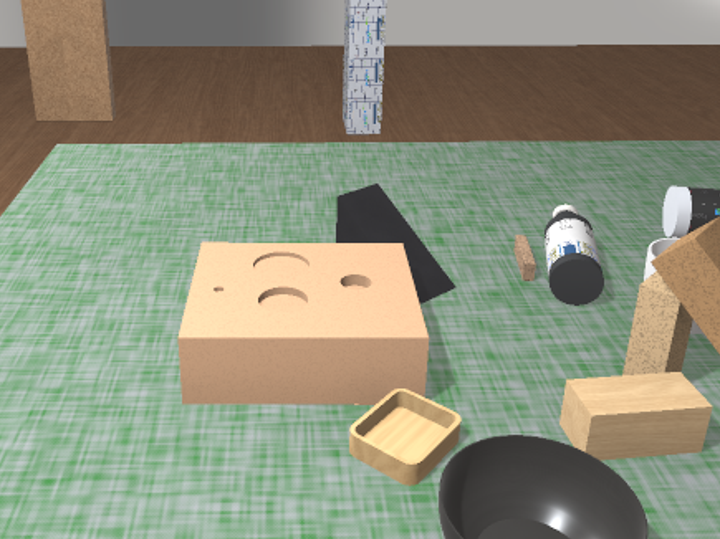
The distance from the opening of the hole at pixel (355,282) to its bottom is 0.5 in.
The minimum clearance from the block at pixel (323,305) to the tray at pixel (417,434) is 0.2 in.
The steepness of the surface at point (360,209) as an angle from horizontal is 33°.
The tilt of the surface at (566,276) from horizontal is 90°.
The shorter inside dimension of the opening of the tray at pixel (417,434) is 2.2 in.
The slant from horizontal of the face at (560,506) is 45°.
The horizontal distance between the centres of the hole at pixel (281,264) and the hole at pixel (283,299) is 2.5 in.
